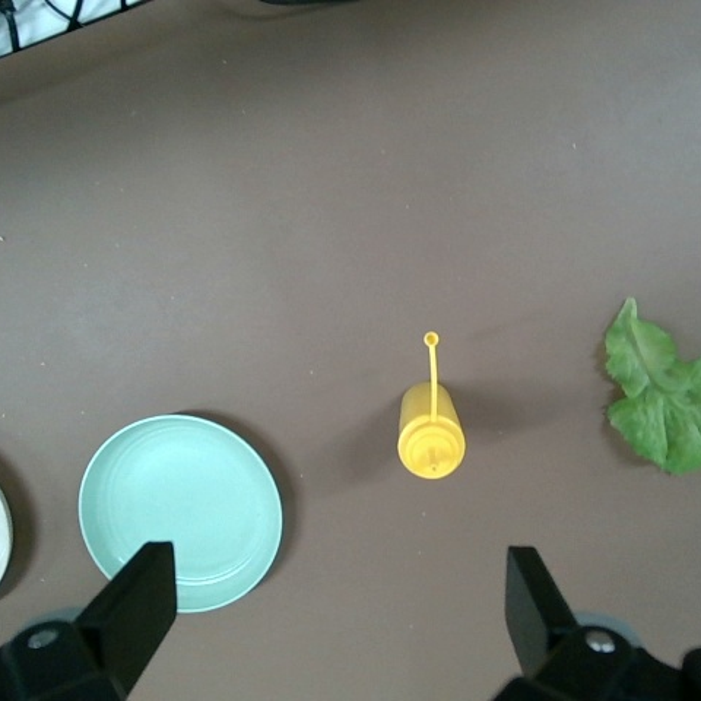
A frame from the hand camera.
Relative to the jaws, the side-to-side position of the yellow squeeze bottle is 0.047 meters to the right.
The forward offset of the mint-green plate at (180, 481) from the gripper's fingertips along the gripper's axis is 0.384 meters.
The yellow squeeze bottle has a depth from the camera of 0.390 meters.
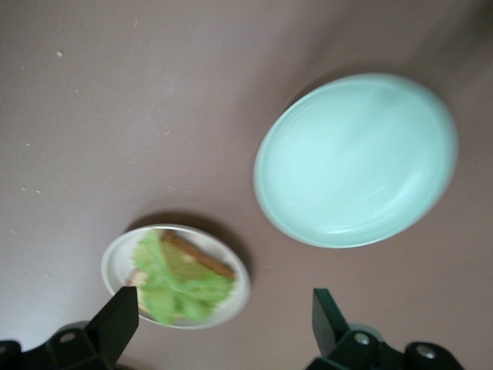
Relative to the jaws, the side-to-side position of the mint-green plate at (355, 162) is 0.131 meters to the right.
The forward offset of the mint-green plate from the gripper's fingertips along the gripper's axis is 0.173 meters.
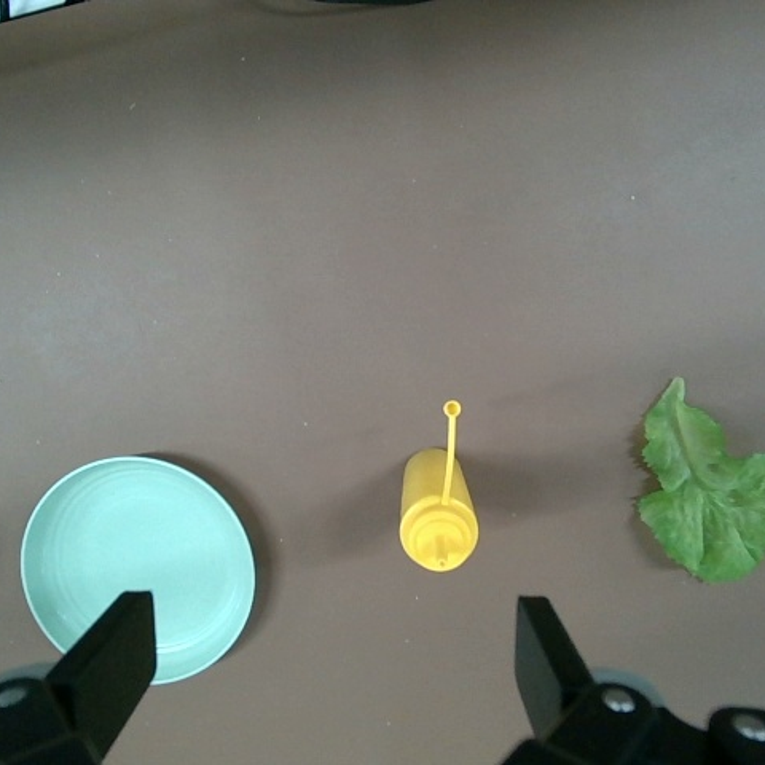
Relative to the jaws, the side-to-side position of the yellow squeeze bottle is 0.047 meters to the right.
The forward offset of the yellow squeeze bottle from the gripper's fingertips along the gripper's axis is 0.200 meters.
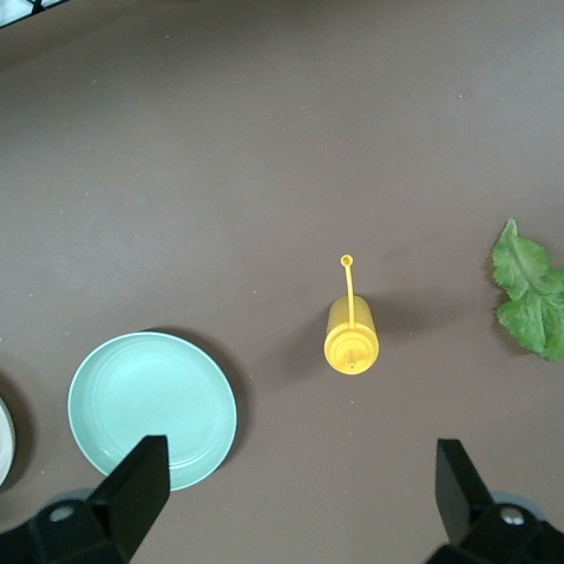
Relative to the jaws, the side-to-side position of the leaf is 0.261 meters to the right.
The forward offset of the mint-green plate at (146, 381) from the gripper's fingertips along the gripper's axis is 0.376 meters.
